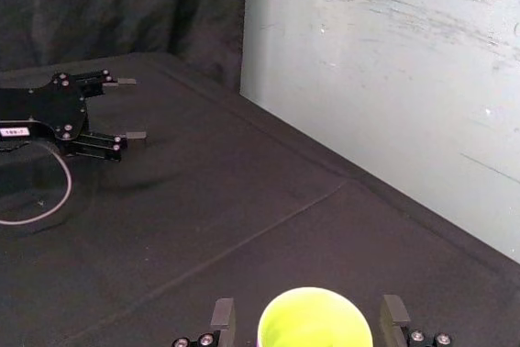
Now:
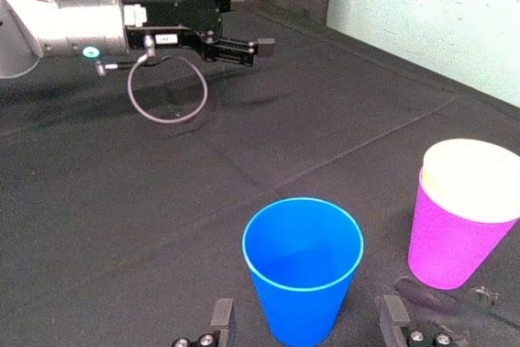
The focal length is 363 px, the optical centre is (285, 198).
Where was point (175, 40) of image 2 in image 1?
[26, 133]
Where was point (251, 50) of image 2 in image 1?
[117, 146]
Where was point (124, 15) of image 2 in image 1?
out of view
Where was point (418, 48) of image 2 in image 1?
[329, 108]
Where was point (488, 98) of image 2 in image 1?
[376, 183]
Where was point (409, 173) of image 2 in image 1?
[285, 280]
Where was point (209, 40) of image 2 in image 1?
[65, 137]
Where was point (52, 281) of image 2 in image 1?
out of view
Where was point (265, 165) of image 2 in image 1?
[129, 274]
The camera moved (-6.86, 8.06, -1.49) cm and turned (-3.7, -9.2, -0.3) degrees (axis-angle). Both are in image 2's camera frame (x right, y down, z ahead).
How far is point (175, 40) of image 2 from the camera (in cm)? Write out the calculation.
Same point in image 1: (26, 133)
Lens distortion: small
Corrected for the turn = (26, 133) rotated by (3.7, 9.2, 0.3) degrees = (103, 115)
Shift in y = 115 - 40 = 75 px
Pixels from centre = 115 - 198 = -83 px
Depth = (focal length * move down - pixels from centre * move ahead) / shift = (363 * 8.06 - (-83) * (-1.49)) / 75 = (2925.78 - 123.67) / 75 = 2802.11 / 75 = 37.4 cm
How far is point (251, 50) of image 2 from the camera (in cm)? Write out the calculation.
Same point in image 1: (117, 146)
Lens distortion: small
Corrected for the turn = (117, 146) rotated by (3.7, 9.2, 0.3) degrees = (182, 125)
Shift in y = 125 - 50 = 75 px
Pixels from centre = 125 - 198 = -73 px
Depth = (focal length * move down - pixels from centre * move ahead) / shift = (363 * 8.06 - (-73) * (-1.49)) / 75 = (2925.78 - 108.77) / 75 = 2817.01 / 75 = 37.6 cm
